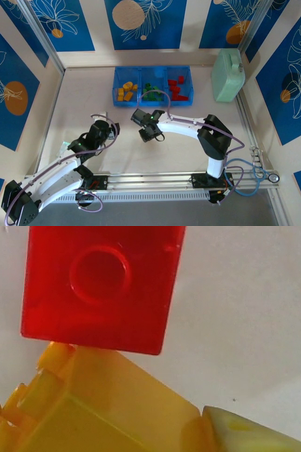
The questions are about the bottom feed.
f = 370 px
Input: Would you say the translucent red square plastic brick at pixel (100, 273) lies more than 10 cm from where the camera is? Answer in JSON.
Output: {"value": false}
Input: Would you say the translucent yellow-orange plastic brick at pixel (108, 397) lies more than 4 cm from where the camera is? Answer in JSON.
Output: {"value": true}
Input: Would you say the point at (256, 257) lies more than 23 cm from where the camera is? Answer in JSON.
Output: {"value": false}
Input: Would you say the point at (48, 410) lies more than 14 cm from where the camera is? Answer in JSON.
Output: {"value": false}
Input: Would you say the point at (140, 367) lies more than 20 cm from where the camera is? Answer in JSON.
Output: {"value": false}
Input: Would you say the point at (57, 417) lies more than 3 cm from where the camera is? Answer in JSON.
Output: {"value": true}
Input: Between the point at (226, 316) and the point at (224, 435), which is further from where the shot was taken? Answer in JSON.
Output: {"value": "point at (226, 316)"}
